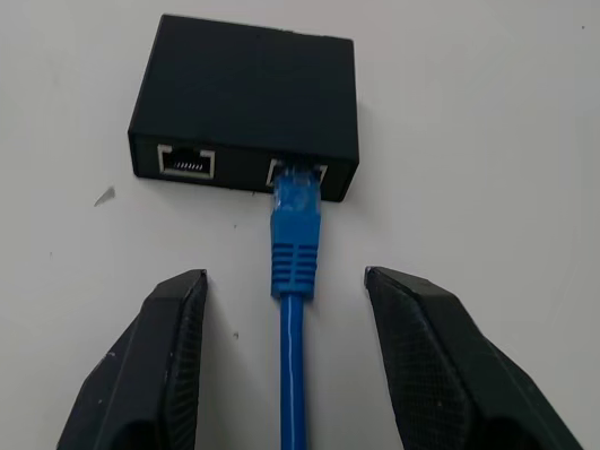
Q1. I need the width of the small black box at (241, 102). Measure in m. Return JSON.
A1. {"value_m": 0.056}

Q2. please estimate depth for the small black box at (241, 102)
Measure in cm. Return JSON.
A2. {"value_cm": 11.4}

